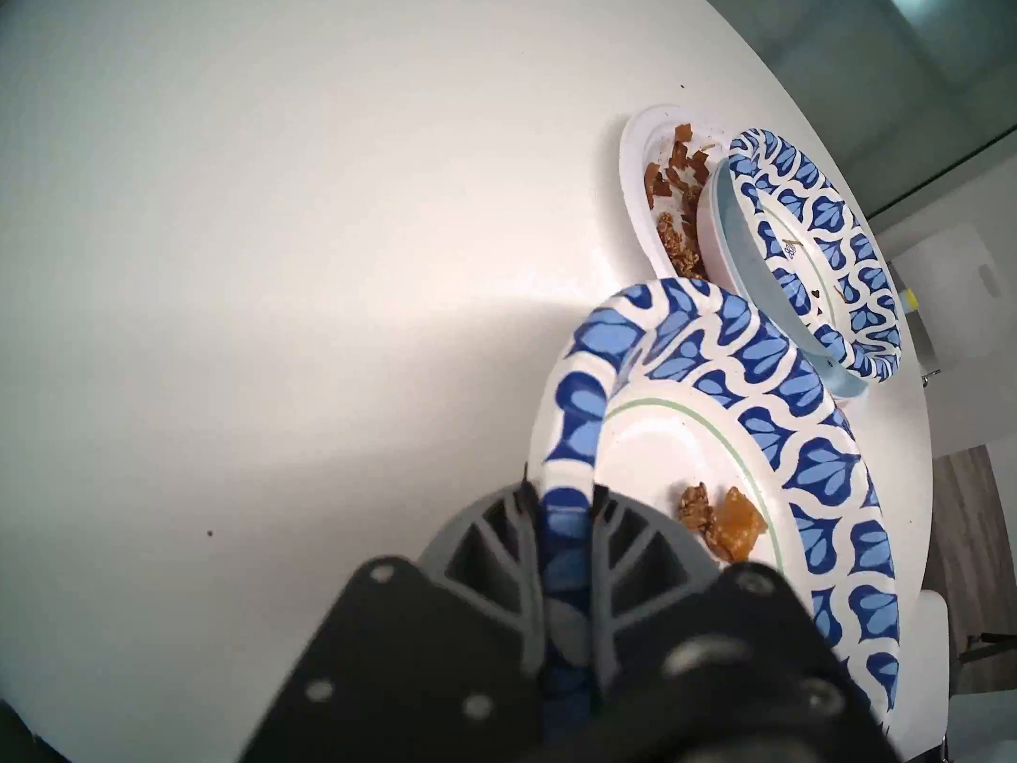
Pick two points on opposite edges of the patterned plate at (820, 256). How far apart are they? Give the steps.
Physical size ≈ 17.4 cm
Edges: (750, 129), (890, 375)
Apparent size = √((890 − 750)² + (375 − 129)²) = 283 px
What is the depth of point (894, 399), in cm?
41.2
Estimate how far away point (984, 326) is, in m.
1.403
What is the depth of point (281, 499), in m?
0.124
